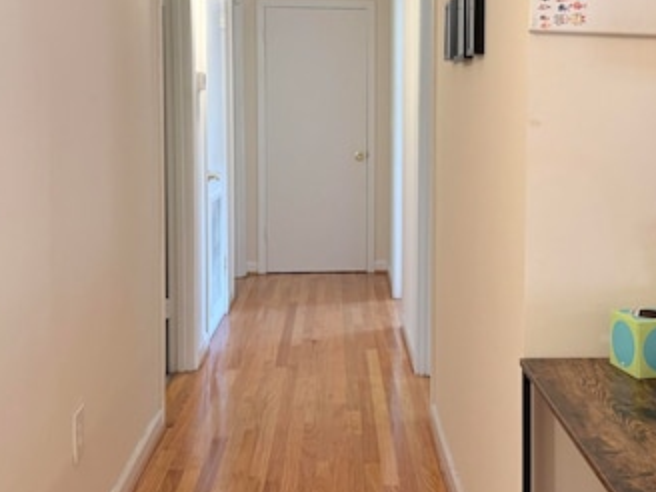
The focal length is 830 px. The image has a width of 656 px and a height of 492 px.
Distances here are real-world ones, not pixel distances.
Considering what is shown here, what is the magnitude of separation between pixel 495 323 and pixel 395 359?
2.26 metres

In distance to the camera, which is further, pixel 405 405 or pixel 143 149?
pixel 405 405

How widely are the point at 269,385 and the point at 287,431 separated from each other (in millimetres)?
543

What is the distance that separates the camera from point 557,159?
1641 mm

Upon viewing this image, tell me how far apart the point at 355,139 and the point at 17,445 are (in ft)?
14.9

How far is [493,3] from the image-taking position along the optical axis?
202 centimetres

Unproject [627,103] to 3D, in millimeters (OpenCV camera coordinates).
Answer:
(607, -288, 1618)

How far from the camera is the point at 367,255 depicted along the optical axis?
20.8ft

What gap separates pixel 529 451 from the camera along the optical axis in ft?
5.57

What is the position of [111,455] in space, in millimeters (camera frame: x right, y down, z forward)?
(-643, 621, 2688)

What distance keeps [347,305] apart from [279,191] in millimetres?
1261

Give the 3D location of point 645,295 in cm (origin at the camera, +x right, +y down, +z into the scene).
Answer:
(66, 10, 169)

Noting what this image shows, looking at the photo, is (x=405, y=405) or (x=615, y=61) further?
(x=405, y=405)

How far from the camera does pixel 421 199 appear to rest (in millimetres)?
3891

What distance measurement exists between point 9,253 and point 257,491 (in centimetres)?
144

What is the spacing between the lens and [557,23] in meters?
1.58

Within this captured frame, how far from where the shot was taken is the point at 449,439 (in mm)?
2973

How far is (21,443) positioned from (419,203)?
2371 millimetres

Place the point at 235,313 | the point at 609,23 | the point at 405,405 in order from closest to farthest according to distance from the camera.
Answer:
the point at 609,23 → the point at 405,405 → the point at 235,313

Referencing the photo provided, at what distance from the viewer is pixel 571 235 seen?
5.48ft

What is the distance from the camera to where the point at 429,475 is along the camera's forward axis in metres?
3.01

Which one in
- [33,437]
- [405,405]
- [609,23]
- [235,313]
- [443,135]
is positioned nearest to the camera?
[609,23]
